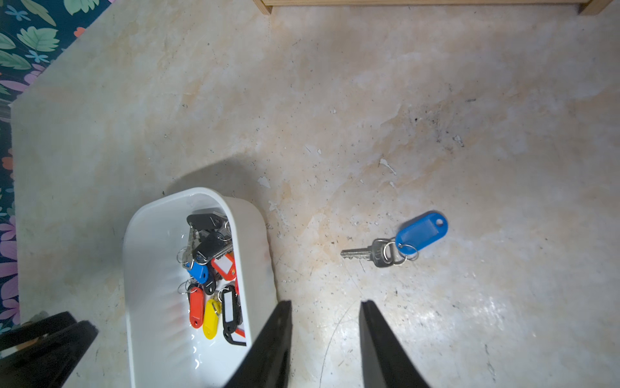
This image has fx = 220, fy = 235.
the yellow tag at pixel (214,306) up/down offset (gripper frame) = 14.5 cm down.
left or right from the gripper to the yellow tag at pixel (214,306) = Left.
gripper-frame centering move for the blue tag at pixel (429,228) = 9.9 cm right; 2.7 cm down.
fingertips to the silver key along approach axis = 10.2 cm.
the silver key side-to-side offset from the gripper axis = 5.2 cm right.
